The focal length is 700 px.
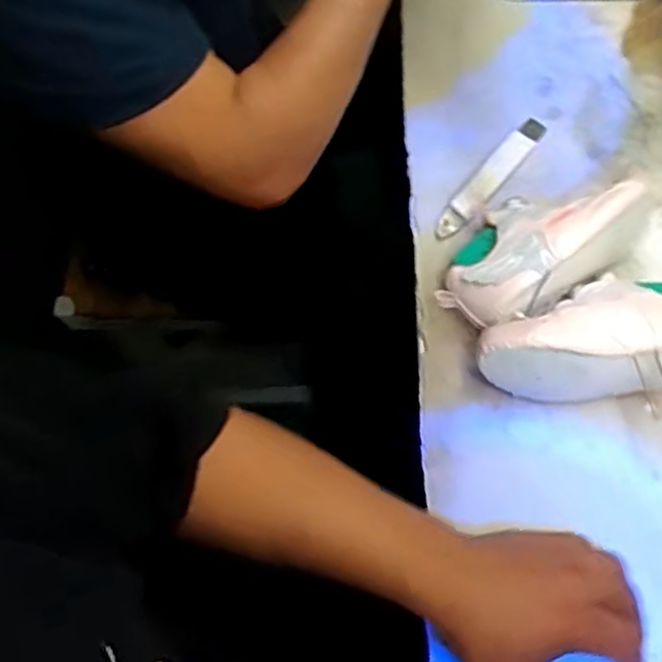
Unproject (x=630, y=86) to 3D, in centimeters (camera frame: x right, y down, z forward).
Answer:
(31.9, -26.1, 69.3)

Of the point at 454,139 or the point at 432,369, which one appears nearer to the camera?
the point at 432,369

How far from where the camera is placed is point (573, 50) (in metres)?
0.710

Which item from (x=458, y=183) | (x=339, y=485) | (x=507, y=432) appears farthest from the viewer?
(x=458, y=183)

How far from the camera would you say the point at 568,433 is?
0.565 metres

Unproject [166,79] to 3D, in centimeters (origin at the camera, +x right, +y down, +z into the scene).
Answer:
(-10.7, -16.6, 44.8)

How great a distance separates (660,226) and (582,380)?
0.190 metres

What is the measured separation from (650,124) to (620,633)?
0.476 metres

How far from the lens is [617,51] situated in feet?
2.318

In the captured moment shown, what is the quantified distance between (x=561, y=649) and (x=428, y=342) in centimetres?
24.9

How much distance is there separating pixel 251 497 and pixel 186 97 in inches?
10.41

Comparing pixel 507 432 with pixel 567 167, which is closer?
pixel 507 432

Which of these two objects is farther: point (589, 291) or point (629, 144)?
point (629, 144)

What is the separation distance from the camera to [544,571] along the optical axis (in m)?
0.473

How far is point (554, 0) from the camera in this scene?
29.34 inches

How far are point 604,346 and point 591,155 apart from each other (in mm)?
244

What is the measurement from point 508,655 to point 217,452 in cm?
22.2

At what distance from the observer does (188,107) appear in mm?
467

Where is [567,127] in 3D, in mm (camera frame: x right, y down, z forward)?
(243, -209, 677)

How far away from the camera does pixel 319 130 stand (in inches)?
19.81

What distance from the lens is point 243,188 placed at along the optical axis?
513mm

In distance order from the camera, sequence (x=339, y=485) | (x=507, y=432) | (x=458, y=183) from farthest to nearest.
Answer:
(x=458, y=183) > (x=507, y=432) > (x=339, y=485)

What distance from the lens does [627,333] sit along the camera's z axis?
1.730ft
